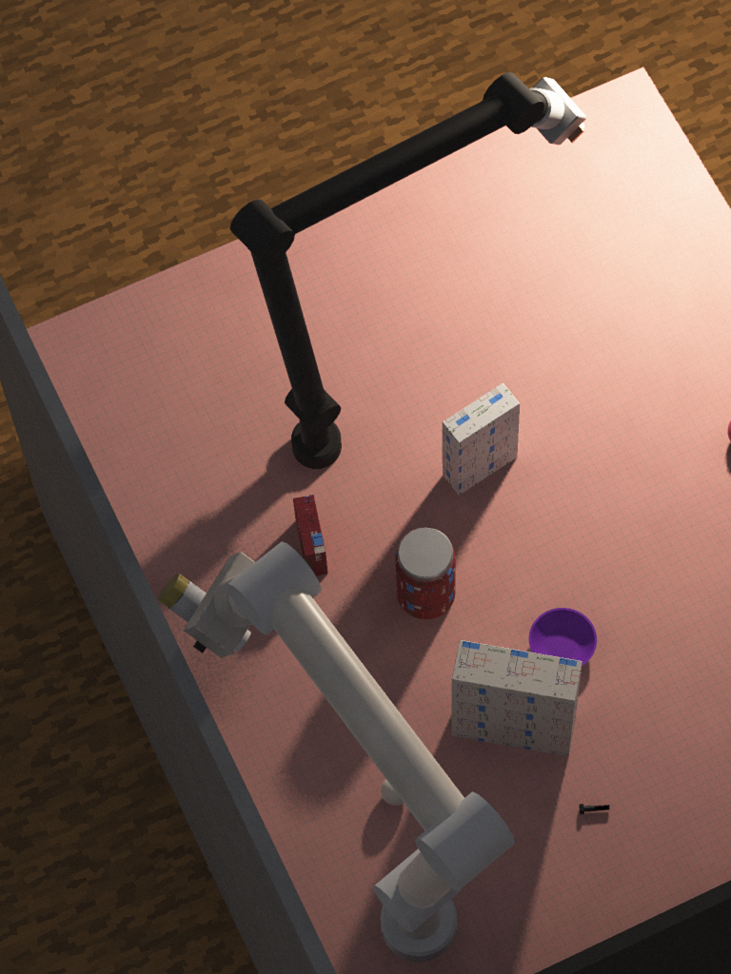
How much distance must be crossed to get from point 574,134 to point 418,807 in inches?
38.98

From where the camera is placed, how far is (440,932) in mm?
3627

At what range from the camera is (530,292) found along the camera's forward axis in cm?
405.0

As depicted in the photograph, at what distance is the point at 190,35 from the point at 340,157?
0.36 meters

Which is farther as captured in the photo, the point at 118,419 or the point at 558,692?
the point at 118,419

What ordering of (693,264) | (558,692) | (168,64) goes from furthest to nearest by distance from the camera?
1. (168,64)
2. (693,264)
3. (558,692)

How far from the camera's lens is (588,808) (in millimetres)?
3717

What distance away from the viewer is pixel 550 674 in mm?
3582

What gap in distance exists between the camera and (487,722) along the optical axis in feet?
12.14

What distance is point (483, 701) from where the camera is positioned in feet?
11.92

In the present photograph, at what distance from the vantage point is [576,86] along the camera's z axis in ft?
16.08

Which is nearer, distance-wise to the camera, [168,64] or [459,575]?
[459,575]

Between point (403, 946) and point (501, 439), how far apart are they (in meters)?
0.70

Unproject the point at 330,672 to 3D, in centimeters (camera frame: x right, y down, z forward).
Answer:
(-3.9, 20.9, 321.2)

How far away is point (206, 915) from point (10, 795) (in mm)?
363

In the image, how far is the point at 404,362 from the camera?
400.9 cm

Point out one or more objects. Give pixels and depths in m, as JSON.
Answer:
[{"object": "jar", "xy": [425, 574], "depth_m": 3.718}]

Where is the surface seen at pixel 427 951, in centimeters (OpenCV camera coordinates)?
(7.9, 59.2, 361.8)
